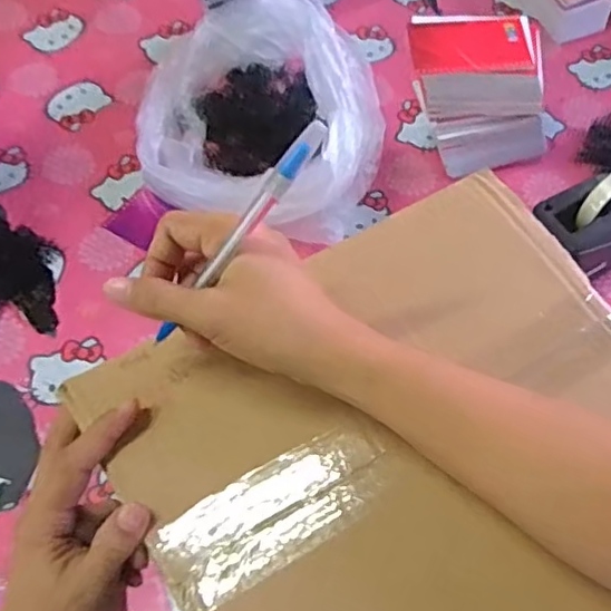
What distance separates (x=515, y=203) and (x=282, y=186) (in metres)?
0.186

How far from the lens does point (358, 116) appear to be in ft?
2.535

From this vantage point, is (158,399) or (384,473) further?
(158,399)

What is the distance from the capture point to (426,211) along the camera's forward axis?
42.5 cm

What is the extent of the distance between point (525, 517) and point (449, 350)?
0.381 feet

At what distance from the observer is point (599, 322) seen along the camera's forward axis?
1.195ft

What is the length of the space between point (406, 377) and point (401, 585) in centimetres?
10.6

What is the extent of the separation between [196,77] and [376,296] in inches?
26.09

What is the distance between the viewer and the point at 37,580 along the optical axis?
35.4 centimetres

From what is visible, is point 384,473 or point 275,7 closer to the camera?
point 384,473

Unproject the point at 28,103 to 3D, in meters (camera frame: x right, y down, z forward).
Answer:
(-0.365, -0.267, 1.076)

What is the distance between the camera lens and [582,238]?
672 mm

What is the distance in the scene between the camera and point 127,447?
14.75 inches

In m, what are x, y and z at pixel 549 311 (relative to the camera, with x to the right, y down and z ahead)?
(0.148, 0.004, 0.374)

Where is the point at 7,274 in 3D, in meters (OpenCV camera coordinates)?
(-0.329, -0.023, 0.863)

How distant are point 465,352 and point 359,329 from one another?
8.0 cm

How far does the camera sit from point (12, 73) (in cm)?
110.8

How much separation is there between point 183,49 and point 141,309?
26.94 inches

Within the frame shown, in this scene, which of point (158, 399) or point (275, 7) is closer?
point (158, 399)

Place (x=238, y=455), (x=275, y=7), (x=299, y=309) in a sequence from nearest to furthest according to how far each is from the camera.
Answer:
(x=299, y=309) → (x=238, y=455) → (x=275, y=7)

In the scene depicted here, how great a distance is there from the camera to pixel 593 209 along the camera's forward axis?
0.678m

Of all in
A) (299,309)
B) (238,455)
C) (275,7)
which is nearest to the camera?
(299,309)

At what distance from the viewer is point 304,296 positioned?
1.062ft
